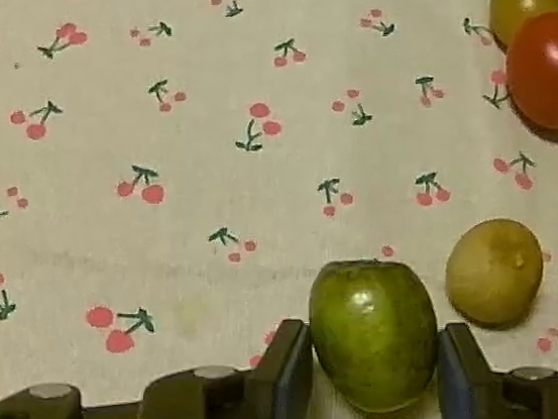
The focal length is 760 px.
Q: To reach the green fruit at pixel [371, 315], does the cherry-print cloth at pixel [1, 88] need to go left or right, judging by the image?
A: right
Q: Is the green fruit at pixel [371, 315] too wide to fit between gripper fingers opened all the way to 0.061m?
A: nope
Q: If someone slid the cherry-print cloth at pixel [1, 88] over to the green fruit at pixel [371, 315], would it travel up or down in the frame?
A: down
